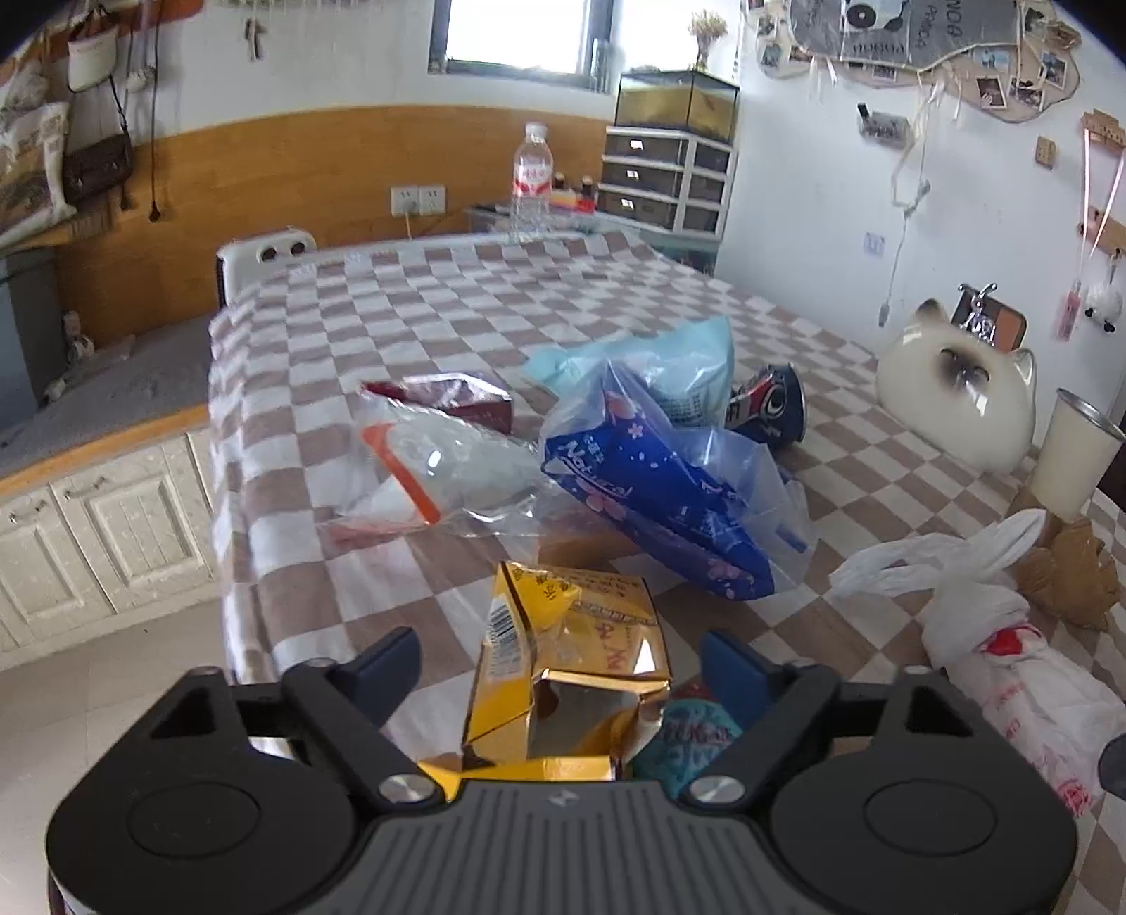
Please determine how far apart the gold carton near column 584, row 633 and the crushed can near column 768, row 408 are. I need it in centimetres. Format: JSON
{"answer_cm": 22.2}
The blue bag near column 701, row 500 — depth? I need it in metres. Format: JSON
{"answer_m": 0.203}
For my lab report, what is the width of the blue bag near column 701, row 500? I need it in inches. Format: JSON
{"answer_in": 2.2}
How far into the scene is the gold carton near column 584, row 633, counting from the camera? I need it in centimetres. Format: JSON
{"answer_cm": 13.8}
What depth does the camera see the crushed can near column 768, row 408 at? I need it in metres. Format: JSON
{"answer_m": 0.298}
